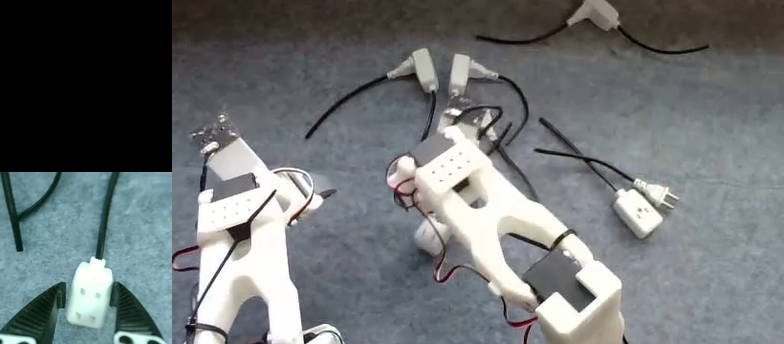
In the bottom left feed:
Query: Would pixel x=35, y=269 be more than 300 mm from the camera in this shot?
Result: no
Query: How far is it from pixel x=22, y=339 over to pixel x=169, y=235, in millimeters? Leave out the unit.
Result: 120
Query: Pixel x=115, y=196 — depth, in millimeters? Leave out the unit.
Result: 118
